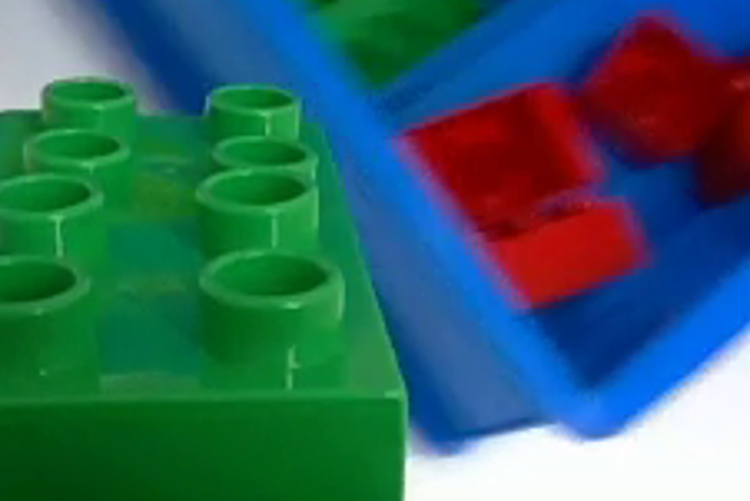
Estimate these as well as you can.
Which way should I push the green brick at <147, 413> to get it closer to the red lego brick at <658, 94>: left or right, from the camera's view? right
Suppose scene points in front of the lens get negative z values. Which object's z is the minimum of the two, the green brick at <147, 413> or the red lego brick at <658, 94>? the red lego brick
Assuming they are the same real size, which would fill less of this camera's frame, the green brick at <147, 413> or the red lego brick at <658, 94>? the red lego brick
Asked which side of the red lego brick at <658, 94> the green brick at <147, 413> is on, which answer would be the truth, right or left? left
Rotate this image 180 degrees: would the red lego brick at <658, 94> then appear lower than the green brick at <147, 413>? yes
